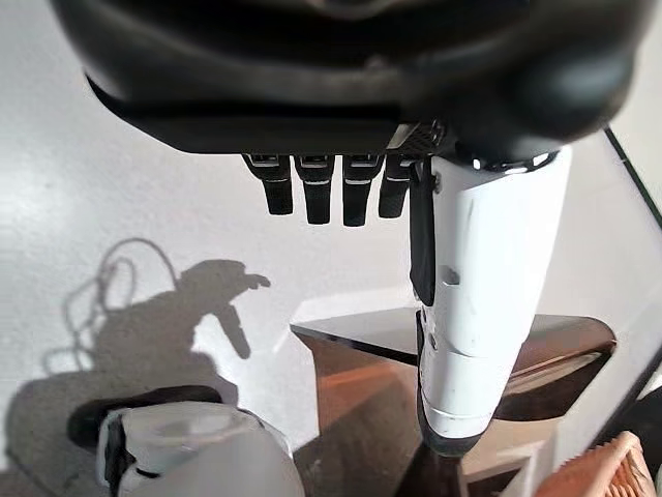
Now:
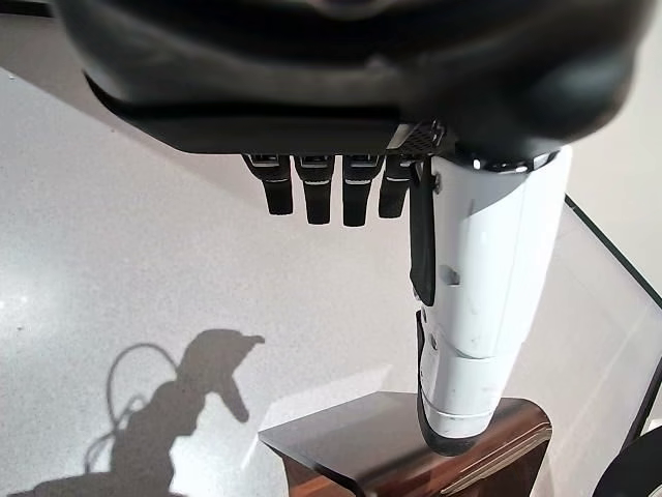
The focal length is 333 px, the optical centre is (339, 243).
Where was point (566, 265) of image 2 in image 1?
[605, 218]
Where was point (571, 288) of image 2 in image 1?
[606, 241]
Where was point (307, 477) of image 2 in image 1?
[334, 372]
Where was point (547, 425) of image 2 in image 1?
[612, 344]
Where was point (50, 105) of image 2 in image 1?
out of view
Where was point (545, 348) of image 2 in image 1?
[571, 294]
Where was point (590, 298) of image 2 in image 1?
[622, 254]
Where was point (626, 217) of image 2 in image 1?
out of view
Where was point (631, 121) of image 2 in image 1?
out of view
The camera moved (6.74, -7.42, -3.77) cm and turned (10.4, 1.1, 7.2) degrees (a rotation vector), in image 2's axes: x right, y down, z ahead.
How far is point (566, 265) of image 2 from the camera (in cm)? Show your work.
In image 1: (605, 218)
Lens distortion: small
Without the rotation = (605, 218) rotated by (-10.4, -1.1, -7.2) degrees = (592, 246)
Shift in x = 592 − 566 = 26 px
Pixels from centre = 592 − 339 = 253 px
Depth = (focal length × move right − pixels from centre × move ahead) / shift = (333 × 6.74 − 253 × (-3.77)) / 26 = (2244.42 − (-953.81)) / 26 = 3198.23 / 26 = 123.0 cm
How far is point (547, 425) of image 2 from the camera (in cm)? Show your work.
In image 1: (612, 344)
Lens distortion: small
Without the rotation = (612, 344) rotated by (-10.4, -1.1, -7.2) degrees = (634, 374)
Shift in x = 634 − 547 = 87 px
Pixels from centre = 634 − 339 = 295 px
Depth = (focal length × move right − pixels from centre × move ahead) / shift = (333 × 6.74 − 295 × (-3.77)) / 87 = (2244.42 − (-1112.15)) / 87 = 3356.57 / 87 = 38.6 cm
